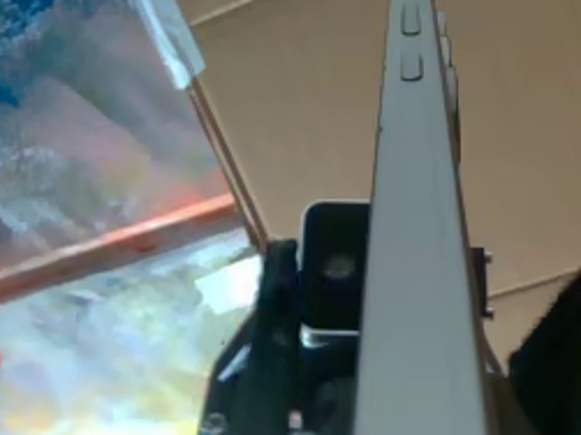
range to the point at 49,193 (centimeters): 89.5
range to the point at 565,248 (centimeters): 75.1
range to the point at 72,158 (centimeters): 87.3
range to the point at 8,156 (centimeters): 89.6
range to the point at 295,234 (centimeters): 82.0
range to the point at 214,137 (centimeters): 81.6
